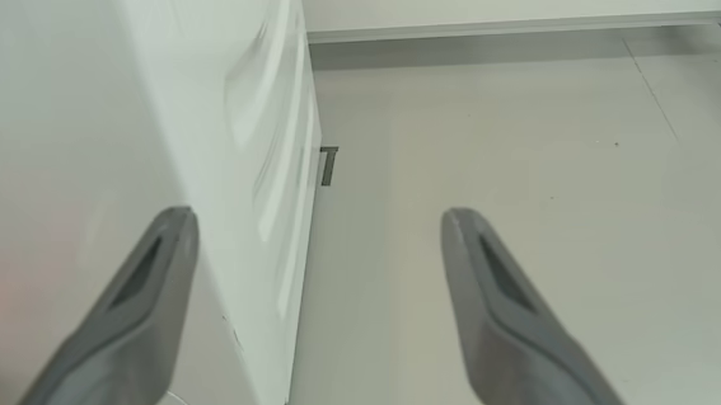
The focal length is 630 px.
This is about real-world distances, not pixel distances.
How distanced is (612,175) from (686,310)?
0.214 m

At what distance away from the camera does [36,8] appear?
25.8cm

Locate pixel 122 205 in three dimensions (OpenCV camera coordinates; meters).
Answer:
(-0.134, 0.001, 0.335)

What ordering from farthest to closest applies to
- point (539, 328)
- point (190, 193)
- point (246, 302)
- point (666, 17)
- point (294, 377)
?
point (666, 17), point (294, 377), point (246, 302), point (190, 193), point (539, 328)

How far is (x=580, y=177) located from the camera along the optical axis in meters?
0.825

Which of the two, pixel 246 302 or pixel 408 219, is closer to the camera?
pixel 246 302

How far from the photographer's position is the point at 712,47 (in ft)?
3.396

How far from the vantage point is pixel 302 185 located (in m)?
0.717

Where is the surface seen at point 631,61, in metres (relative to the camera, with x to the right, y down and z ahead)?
(0.411, -0.219, 1.018)

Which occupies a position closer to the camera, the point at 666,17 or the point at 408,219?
the point at 408,219

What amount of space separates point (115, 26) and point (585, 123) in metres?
0.764

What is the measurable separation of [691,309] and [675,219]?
0.444ft

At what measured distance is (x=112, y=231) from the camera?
0.348 meters

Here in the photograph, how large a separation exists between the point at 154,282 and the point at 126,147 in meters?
0.241

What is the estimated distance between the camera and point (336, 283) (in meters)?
0.709

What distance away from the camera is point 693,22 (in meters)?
0.975

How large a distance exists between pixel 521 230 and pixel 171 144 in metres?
0.533

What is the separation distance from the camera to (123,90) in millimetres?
287

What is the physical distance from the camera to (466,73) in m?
1.030

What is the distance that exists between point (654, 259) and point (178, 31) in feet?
1.933

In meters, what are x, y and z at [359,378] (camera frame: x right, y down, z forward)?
(-0.005, 0.173, 0.613)

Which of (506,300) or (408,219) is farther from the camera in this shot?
(408,219)

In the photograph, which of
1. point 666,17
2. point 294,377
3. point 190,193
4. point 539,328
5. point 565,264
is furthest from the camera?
point 666,17
